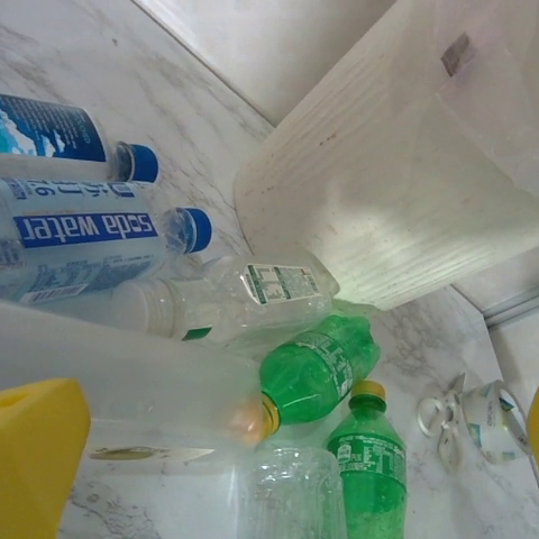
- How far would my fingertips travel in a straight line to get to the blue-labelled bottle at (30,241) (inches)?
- Approx. 6.5 inches
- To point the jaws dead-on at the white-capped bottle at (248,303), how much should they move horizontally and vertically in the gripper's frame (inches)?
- 1.6 inches to the left, then 3.6 inches down
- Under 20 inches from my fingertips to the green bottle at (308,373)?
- Yes
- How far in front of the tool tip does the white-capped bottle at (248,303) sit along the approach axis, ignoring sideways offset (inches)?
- Approx. 6.8 inches
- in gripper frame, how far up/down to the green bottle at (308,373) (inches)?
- 5.5 inches down
